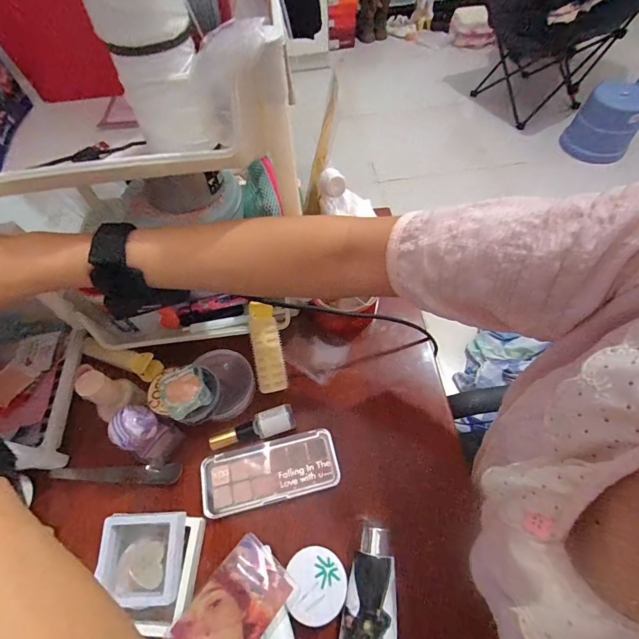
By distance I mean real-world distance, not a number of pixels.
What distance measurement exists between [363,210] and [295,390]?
12.43 inches

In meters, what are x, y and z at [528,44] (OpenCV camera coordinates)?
(1.036, -1.362, 1.748)

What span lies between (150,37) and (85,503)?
42.1cm

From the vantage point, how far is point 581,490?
0.202 metres

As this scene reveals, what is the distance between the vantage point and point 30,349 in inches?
17.35

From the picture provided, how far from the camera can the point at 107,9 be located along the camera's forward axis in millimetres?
200

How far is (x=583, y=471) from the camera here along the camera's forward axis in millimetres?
202

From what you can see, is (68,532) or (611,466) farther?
(68,532)

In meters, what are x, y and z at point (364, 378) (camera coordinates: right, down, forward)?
(0.056, 0.073, 0.440)

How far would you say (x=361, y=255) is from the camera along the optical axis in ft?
0.901

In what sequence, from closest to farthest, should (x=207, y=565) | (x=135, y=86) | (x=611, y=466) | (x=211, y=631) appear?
(x=611, y=466), (x=135, y=86), (x=211, y=631), (x=207, y=565)

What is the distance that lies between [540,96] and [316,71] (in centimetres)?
142.5

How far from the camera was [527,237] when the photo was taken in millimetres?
213

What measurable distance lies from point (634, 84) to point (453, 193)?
0.841 metres

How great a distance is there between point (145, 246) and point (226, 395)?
21.4cm

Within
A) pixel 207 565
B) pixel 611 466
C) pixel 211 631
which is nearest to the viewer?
pixel 611 466

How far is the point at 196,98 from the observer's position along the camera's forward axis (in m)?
0.235

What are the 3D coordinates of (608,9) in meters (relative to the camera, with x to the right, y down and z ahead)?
(1.348, -1.446, 1.649)

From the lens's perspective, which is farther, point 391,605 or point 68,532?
point 68,532

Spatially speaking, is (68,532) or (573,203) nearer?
(573,203)

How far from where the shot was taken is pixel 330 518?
349mm

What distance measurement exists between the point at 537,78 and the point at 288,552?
249.1cm

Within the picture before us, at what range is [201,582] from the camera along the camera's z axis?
32.3cm
